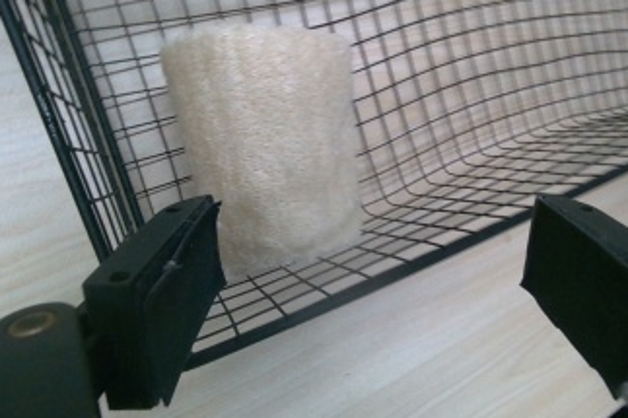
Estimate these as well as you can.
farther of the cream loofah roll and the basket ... the basket
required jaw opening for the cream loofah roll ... 56 mm
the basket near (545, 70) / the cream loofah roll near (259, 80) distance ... 206 mm
